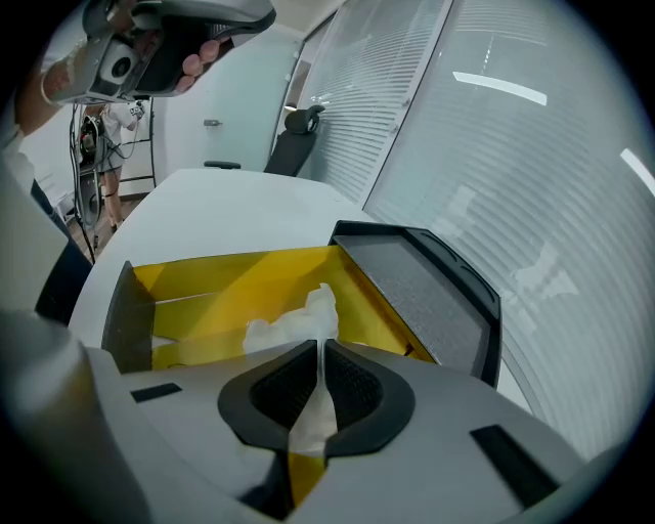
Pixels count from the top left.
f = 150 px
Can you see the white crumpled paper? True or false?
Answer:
True.
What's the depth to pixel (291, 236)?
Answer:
Approx. 26.4 cm.
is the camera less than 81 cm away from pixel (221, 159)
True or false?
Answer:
False.
